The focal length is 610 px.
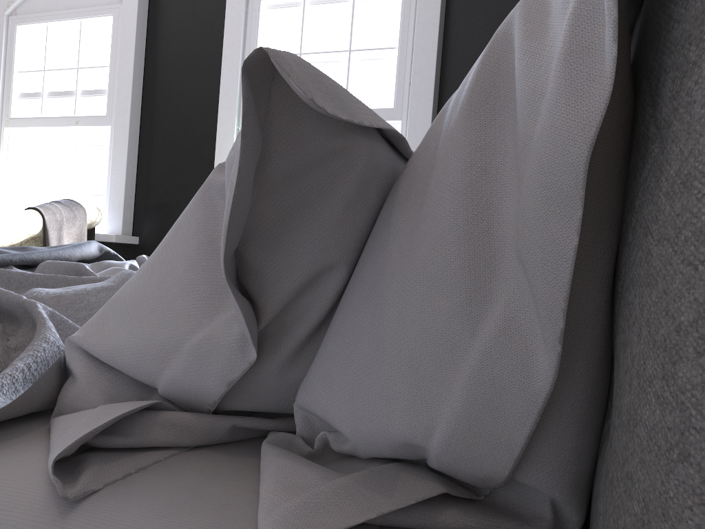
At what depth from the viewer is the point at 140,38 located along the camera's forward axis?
216 inches

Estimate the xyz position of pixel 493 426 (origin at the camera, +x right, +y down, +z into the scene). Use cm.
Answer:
(11, 12, 48)

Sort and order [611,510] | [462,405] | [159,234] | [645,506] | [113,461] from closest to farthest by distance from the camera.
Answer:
[645,506] < [611,510] < [462,405] < [113,461] < [159,234]

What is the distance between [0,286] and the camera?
1355 millimetres

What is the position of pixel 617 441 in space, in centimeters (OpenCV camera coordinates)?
(17, 11, 40)

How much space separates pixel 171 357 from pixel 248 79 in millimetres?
330

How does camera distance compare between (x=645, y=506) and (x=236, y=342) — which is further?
(x=236, y=342)

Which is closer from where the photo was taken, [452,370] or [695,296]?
[695,296]

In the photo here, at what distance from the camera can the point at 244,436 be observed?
71cm

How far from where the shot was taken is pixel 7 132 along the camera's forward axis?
20.0ft

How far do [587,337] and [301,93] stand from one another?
278 millimetres

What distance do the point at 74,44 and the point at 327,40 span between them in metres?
2.64

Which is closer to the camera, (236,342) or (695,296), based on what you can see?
(695,296)

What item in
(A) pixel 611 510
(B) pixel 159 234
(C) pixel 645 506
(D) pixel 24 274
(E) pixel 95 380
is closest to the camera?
(C) pixel 645 506

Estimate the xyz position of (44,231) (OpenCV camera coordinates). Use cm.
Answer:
(-212, -31, 420)

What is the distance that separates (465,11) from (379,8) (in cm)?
66

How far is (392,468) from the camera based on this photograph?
54cm

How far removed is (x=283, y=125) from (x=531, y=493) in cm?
40

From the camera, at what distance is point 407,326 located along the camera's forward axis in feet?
1.72

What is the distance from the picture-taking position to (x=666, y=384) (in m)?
0.32

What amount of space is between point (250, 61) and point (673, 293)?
1.09 feet

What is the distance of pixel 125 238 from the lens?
17.8ft

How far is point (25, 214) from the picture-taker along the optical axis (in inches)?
162
